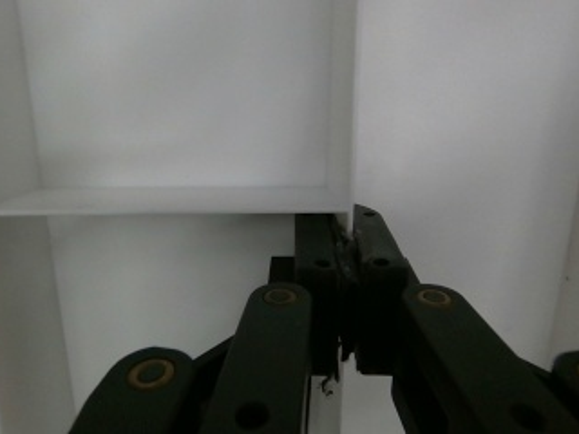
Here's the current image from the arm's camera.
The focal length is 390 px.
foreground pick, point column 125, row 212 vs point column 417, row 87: point column 125, row 212
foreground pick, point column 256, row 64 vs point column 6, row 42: point column 6, row 42
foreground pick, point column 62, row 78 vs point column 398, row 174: point column 62, row 78
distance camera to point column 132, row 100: 0.129m
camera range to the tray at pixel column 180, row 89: 0.142m
